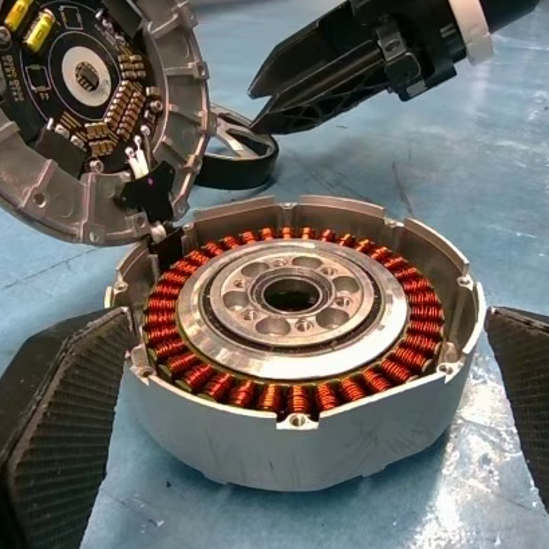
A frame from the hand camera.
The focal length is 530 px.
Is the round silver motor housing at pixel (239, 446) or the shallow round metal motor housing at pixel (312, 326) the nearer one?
Looks like the round silver motor housing.

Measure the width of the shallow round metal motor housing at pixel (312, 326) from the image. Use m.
Maybe 0.083 m.

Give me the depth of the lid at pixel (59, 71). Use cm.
It's roughly 13.6 cm from the lens.

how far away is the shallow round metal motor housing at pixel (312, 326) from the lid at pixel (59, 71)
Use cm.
Somewhere around 9.2 cm.

